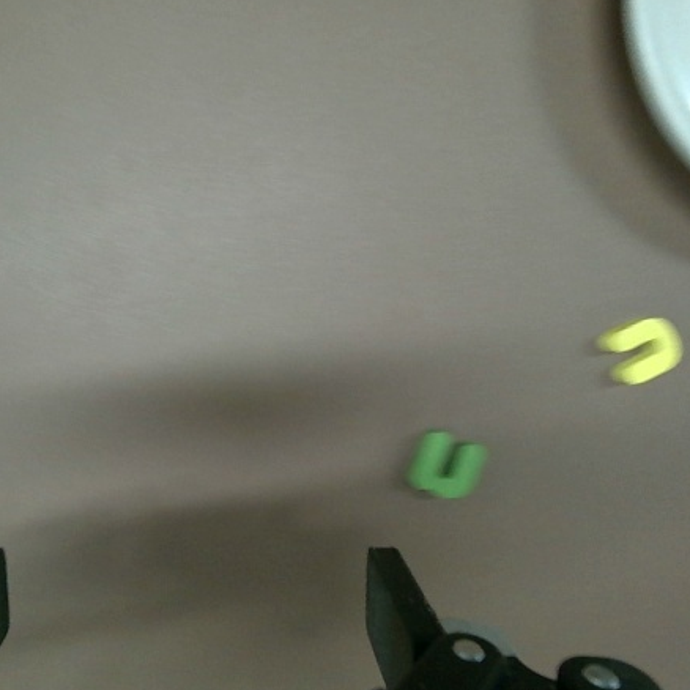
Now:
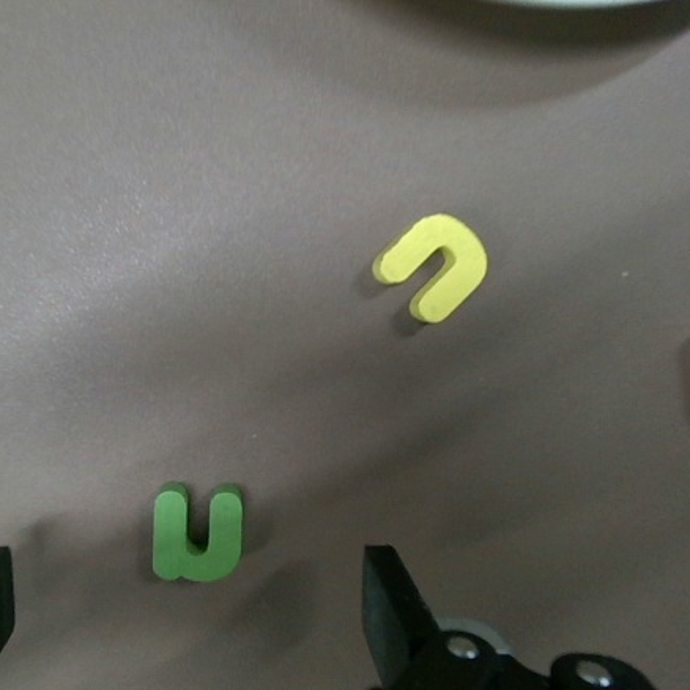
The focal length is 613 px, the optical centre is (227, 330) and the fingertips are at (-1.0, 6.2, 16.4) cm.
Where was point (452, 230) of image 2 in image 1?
[667, 330]
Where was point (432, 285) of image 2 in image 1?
[636, 361]
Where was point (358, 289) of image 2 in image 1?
[582, 349]
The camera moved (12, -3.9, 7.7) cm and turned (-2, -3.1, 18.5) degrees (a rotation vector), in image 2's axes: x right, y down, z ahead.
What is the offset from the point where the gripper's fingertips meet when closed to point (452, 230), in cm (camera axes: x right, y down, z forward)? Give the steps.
Match in image 1: (667, 330)
Lens distortion: small
Corrected for the turn = (667, 330) rotated by (2, 3.1, -18.5) degrees = (693, 157)
Disparity in x = 693 - 452 = 241 px
Pixels from centre = 693 - 227 = 466 px
Depth = (focal length * move right - pixels from centre * move ahead) / disparity = (613 * 12 - 466 * 7.7) / 241 = (7356 - 3588.2) / 241 = 3767.8 / 241 = 15.6 cm
Right of the camera = (x - centre x) * depth / focal length = (452 - 227) * 15.6 / 613 = 5.7 cm
Down from the camera = (y - centre y) * depth / focal length = (230 - 330) * 15.6 / 613 = -2.5 cm
Offset = (right, down, depth) - fingertips = (5.7, -2.5, 15.6) - (-1.0, 6.2, 16.4) = (6.7, -8.7, -0.8) cm
Between the fingers? no
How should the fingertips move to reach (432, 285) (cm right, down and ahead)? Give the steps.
Match in image 1: (636, 361)
Lens distortion: small
Corrected for the turn = (636, 361) rotated by (2, 3.1, -18.5) degrees = (671, 199)
Disparity in x = 671 - 432 = 239 px
Pixels from centre = 671 - 227 = 444 px
Depth = (focal length * move right - pixels from centre * move ahead) / disparity = (613 * 12 - 444 * 7.7) / 239 = (7356 - 3418.8) / 239 = 3937.2 / 239 = 16.5 cm
Right of the camera = (x - centre x) * depth / focal length = (432 - 227) * 16.5 / 613 = 5.5 cm
Down from the camera = (y - centre y) * depth / focal length = (285 - 330) * 16.5 / 613 = -1.2 cm
Offset = (right, down, depth) - fingertips = (5.5, -1.2, 16.5) - (-1.0, 6.2, 16.4) = (6.5, -7.4, 0.1) cm
Between the fingers? no
